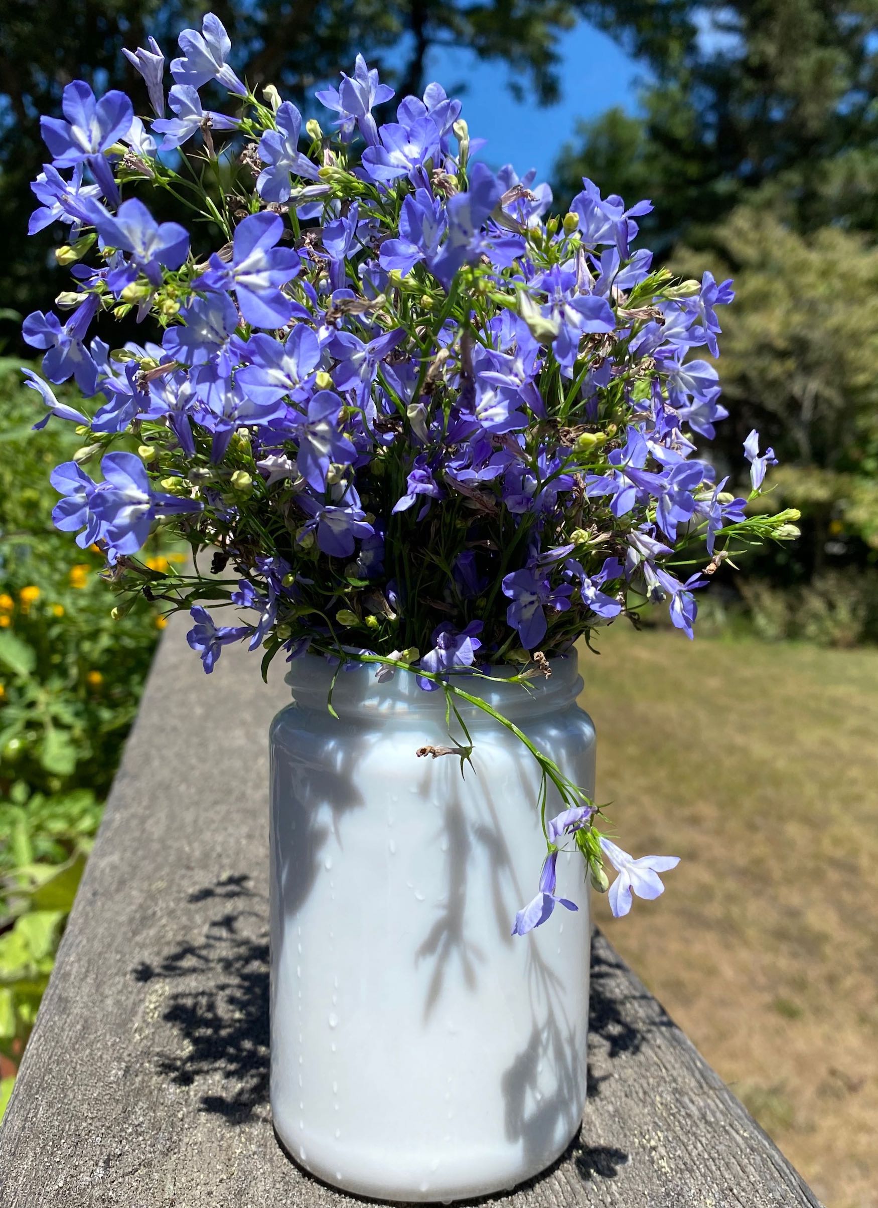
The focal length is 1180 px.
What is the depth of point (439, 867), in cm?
24.7
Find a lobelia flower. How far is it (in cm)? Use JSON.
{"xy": [466, 223], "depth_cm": 19.8}
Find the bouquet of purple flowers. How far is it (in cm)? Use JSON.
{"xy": [380, 392], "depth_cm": 24.1}
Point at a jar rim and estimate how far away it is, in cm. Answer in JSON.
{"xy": [422, 701], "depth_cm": 24.6}
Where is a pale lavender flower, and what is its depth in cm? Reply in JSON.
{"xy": [634, 876], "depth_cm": 23.0}
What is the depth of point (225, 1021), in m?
0.337
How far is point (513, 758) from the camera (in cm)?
24.8
